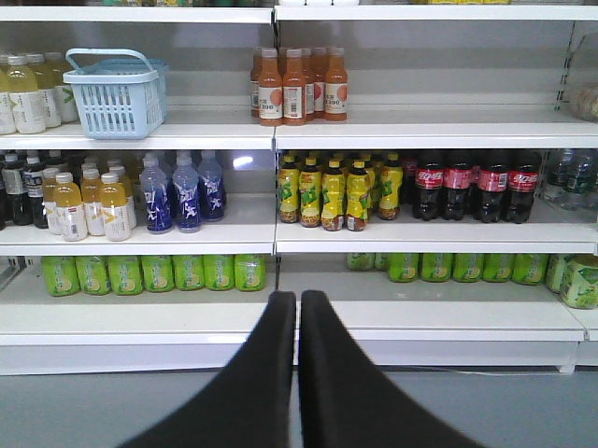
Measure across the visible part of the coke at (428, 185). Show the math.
True size ≈ 7.5 cm
Edge pixels: (415, 184), (441, 186)
Size in pixels = √((441 - 415)² + (186 - 184)²) = 26 px
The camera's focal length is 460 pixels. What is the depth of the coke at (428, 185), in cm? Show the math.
Distance = focal length · true size / size in pixels = 460 · 7.5 / 26 = 132.7 cm
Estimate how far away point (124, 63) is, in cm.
127.7
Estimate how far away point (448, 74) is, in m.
1.456
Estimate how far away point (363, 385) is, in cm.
7.5
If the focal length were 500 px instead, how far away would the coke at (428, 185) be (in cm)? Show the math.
Distance = focal length · true size / size in pixels = 500 · 7.5 / 26 = 144.2 cm
